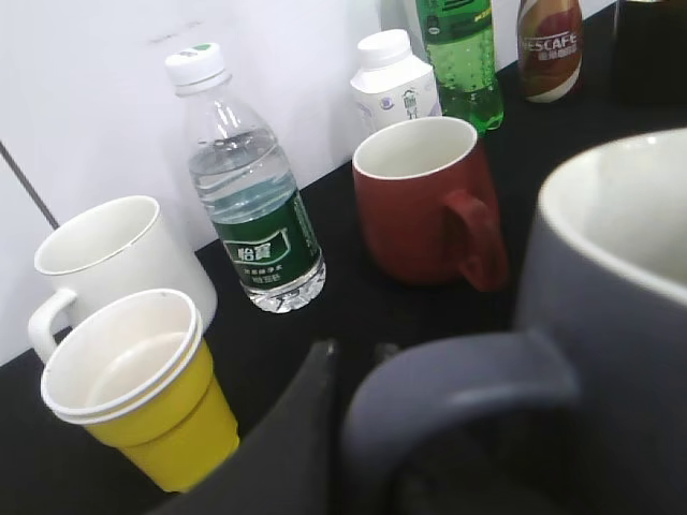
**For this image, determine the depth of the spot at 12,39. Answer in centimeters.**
approximately 32.1cm

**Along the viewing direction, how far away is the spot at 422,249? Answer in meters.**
approximately 0.308m

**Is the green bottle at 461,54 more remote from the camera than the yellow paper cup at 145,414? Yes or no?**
yes

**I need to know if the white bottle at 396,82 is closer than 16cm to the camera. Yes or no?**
no

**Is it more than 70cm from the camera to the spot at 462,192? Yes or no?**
no

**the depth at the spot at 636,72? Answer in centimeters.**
approximately 44.8cm

